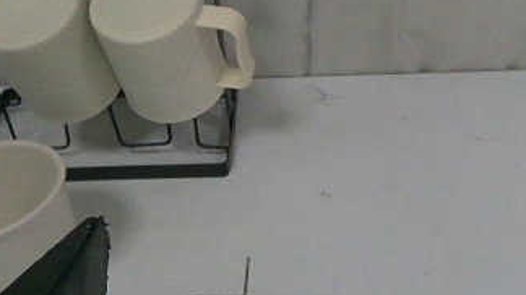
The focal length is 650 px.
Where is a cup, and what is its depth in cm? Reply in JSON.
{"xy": [155, 23], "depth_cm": 42.2}
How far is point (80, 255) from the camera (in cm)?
8.8
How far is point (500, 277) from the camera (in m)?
0.424
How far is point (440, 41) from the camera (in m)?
0.626
